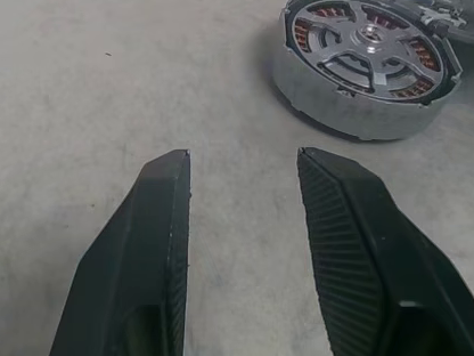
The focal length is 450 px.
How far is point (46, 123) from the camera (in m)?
0.174
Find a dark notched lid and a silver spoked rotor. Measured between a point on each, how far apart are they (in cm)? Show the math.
Dark notched lid: pixel (381, 276), depth ≈ 6.3 cm
Silver spoked rotor: pixel (356, 41), depth ≈ 20.5 cm
Gap in the image plane ≈ 7.6 cm
Depth gap = 20.5 - 6.3 = 14.2 cm
Straight-line distance = sqrt(gap in the image plane^2 + depth gap^2) = sqrt(7.6^2 + 14.2^2) = 16.1 cm
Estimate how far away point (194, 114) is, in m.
0.188
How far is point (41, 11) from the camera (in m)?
0.221
